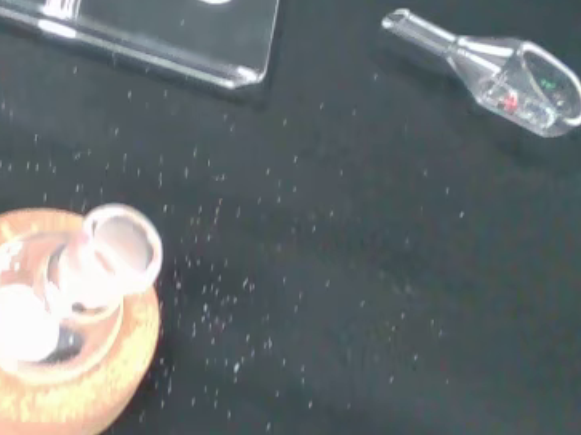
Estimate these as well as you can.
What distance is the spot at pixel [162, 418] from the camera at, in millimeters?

Roughly 352mm.

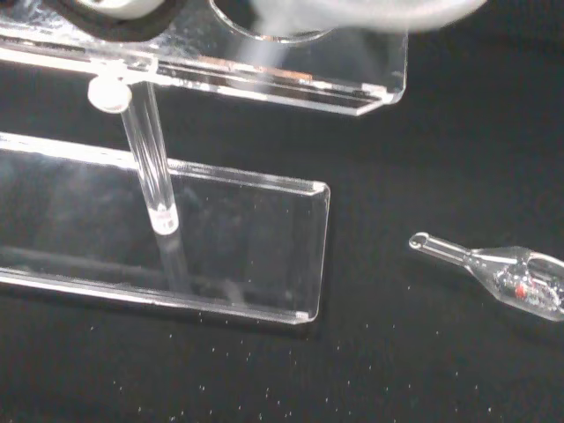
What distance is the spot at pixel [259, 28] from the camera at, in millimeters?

Roughly 168mm.

